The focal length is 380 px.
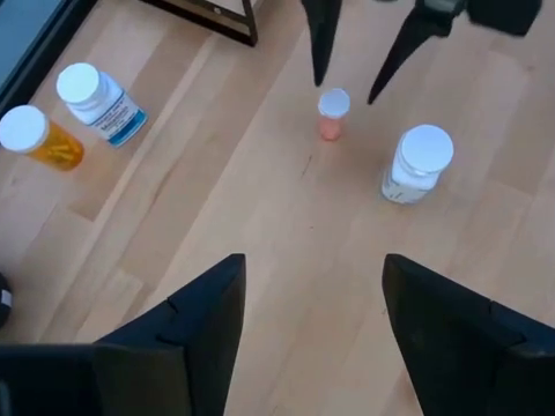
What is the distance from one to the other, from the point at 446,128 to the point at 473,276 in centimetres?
14.7

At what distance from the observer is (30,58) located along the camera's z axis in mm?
415

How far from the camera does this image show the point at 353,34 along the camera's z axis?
0.41 metres

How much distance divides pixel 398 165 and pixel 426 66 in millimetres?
155

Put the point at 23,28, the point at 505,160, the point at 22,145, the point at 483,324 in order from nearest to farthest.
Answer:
1. the point at 483,324
2. the point at 22,145
3. the point at 505,160
4. the point at 23,28

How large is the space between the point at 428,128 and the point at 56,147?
339 millimetres

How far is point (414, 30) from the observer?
0.24 m

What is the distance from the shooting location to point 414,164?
0.28 metres

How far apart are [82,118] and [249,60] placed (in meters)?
0.18

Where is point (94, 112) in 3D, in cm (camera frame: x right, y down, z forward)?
(-16.6, -8.6, 33.9)

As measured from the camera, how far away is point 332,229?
0.36 m

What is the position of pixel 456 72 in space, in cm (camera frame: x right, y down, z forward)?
(18.6, -14.1, 38.6)

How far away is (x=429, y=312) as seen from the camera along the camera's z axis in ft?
0.25

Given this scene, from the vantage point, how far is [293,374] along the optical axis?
1.099ft

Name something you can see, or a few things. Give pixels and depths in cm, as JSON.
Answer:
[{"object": "orange bottle", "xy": [38, 136], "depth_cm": 33.6}, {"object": "white cap", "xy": [333, 113], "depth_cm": 32.2}]

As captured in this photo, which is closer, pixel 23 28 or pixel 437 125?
pixel 437 125

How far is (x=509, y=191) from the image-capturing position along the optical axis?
35.5 centimetres

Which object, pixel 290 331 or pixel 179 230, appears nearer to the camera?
pixel 290 331
